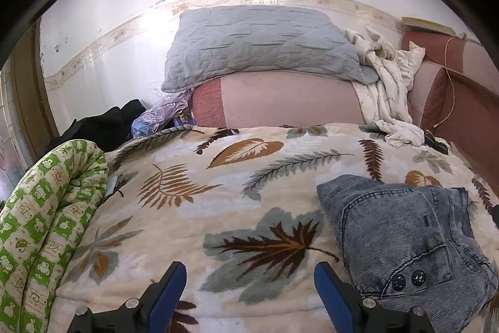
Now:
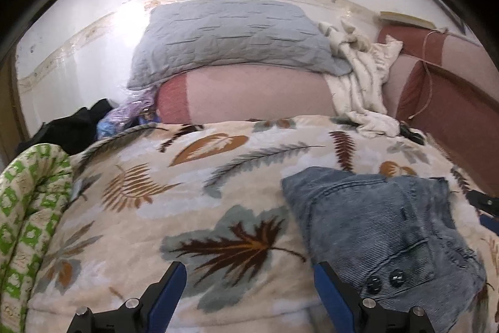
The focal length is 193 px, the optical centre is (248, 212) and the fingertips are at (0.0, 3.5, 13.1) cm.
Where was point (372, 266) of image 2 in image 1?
[397, 265]
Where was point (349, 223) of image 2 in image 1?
[379, 227]
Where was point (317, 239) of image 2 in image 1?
[350, 240]
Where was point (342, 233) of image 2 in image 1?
[373, 235]
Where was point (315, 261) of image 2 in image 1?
[348, 260]
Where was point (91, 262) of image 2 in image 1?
[129, 255]
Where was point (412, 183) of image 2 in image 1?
[435, 192]
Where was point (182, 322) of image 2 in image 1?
[224, 313]
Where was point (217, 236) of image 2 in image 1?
[258, 236]
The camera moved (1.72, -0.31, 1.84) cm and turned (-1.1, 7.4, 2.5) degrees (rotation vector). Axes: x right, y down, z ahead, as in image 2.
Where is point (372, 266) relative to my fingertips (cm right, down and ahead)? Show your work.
Same point in image 1: (397, 265)
Lens distortion: too large to triangulate
Depth ≈ 11.9 cm
Right of the camera ≈ 9.2 cm
Down from the camera ≈ 4.0 cm
From the fingertips = (right, down, depth) - fingertips = (9.2, 4.0, 11.9) - (0.0, 3.5, 13.1) = (9.2, 0.5, -1.2) cm
Would the fingertips close on that exact spot? no
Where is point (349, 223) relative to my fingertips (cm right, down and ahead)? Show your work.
Same point in image 1: (379, 227)
Lens distortion: too large to triangulate
Depth ≈ 14.4 cm
Right of the camera ≈ 8.3 cm
Down from the camera ≈ 0.9 cm
From the fingertips = (right, down, depth) - fingertips = (8.3, 0.9, 14.4) - (0.0, 3.5, 13.1) = (8.3, -2.6, 1.3) cm
Would the fingertips close on that exact spot? no
